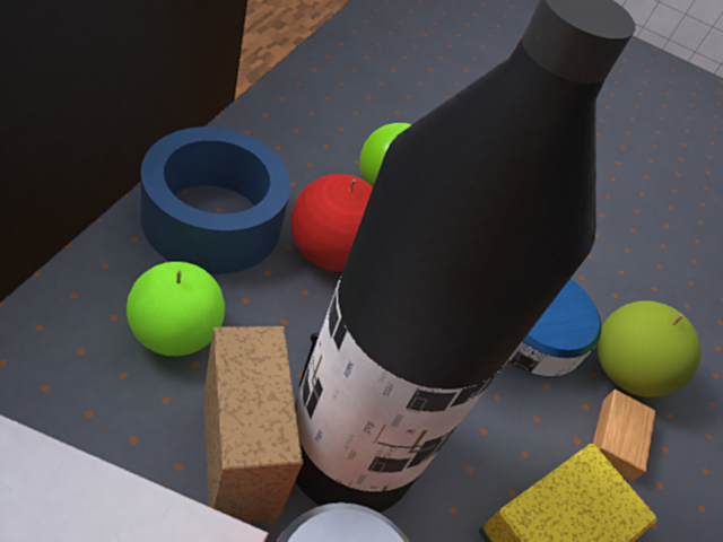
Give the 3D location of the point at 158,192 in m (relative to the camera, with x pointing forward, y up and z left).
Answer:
(0.473, 0.054, 0.140)

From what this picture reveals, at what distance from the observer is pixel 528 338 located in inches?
19.37

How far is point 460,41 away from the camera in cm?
80.0

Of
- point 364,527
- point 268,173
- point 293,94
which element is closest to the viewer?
point 364,527

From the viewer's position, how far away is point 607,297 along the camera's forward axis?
0.588 metres

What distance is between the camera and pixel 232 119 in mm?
614

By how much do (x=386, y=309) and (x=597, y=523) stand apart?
9.10 inches

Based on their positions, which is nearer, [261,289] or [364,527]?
[364,527]

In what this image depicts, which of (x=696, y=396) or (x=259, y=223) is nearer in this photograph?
(x=259, y=223)

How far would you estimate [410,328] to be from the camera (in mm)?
272

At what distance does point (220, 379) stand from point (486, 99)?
0.208m

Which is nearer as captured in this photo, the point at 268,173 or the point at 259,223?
the point at 259,223

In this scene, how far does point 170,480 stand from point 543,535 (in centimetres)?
21.9

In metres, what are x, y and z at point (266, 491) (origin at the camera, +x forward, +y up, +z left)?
(0.363, -0.117, 0.050)

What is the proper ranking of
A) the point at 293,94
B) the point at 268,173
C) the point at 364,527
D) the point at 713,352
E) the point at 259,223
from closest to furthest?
the point at 364,527, the point at 259,223, the point at 268,173, the point at 713,352, the point at 293,94

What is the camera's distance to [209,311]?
425 millimetres

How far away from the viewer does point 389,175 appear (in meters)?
0.255

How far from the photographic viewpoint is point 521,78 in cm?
21.9

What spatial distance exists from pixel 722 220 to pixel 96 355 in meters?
0.608

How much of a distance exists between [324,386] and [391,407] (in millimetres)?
43

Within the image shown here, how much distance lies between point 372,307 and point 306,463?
0.496 feet

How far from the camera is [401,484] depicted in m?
0.387

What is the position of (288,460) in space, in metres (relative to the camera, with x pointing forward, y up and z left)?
(0.340, -0.094, 0.036)
